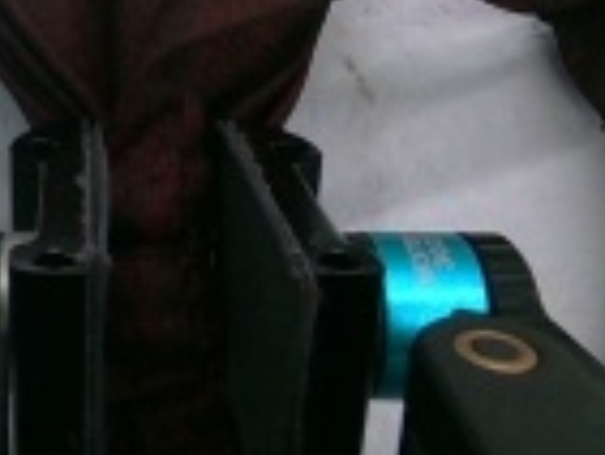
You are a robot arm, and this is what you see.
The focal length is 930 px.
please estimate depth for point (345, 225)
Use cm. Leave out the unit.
11.8
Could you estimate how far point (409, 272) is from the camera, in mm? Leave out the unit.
85
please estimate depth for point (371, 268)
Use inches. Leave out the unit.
3.1
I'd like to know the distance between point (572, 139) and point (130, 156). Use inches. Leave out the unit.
2.4
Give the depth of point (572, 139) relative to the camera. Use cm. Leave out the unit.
12.7
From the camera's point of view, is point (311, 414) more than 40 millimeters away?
Yes
